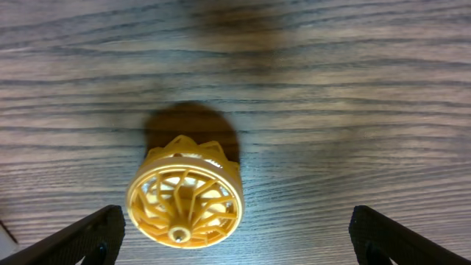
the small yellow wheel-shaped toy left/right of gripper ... Left
